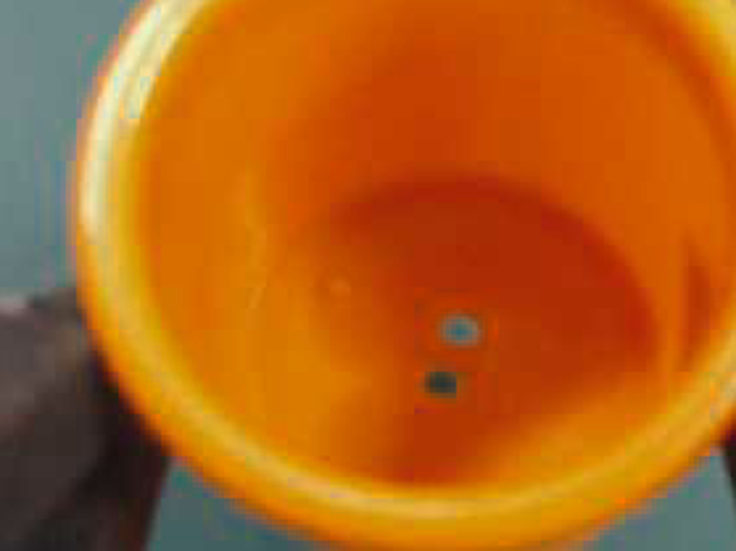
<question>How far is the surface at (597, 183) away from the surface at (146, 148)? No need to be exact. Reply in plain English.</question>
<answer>approx 2 inches</answer>
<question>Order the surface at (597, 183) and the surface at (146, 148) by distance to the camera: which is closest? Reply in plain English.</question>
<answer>The surface at (146, 148), I think.</answer>
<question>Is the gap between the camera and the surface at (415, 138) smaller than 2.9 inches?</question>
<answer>No.</answer>
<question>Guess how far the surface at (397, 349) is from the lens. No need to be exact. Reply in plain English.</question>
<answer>Roughly 7 inches from the viewpoint.</answer>
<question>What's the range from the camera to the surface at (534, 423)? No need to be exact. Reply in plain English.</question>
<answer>It's roughly 7 inches from the lens.</answer>
